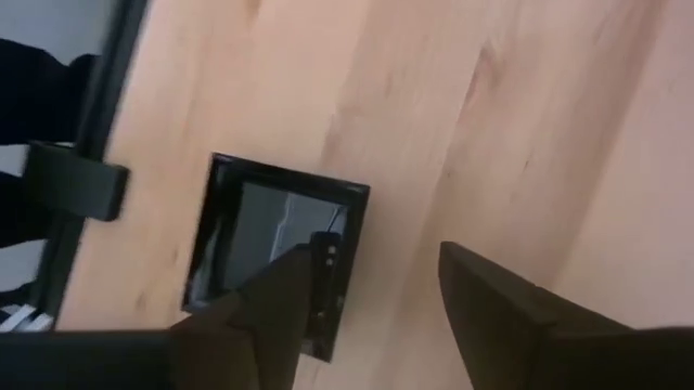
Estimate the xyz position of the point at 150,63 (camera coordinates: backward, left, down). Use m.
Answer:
(-0.162, 0.090, -0.062)

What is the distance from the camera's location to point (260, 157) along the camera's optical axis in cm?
14.7

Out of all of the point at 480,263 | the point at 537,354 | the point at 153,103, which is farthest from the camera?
the point at 153,103

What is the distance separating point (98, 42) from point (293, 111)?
110 mm

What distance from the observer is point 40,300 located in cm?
17.3

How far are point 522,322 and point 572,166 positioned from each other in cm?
7.8

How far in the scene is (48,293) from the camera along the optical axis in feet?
0.57

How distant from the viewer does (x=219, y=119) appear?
6.00 inches

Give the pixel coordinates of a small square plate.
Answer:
(275, 255)

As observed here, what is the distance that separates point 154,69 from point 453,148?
0.14 m

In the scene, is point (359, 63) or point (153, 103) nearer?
point (359, 63)

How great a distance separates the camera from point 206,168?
6.04 inches

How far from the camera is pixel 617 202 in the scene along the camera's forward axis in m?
0.12

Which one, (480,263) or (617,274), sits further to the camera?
(617,274)

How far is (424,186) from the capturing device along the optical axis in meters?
0.13

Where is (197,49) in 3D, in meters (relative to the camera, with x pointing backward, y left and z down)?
(-0.156, 0.065, -0.066)

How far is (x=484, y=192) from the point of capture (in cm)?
12.6

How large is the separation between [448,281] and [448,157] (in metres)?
0.05
